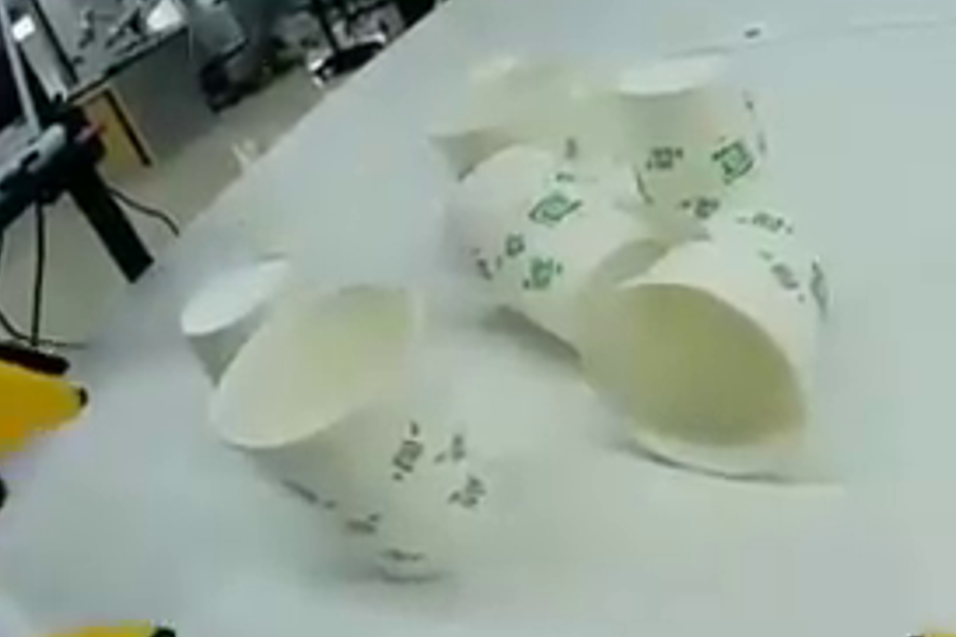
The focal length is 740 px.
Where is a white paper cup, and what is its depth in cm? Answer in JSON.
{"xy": [330, 393], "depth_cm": 21.5}
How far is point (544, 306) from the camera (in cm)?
27.9
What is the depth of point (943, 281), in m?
0.26
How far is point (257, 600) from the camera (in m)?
0.25
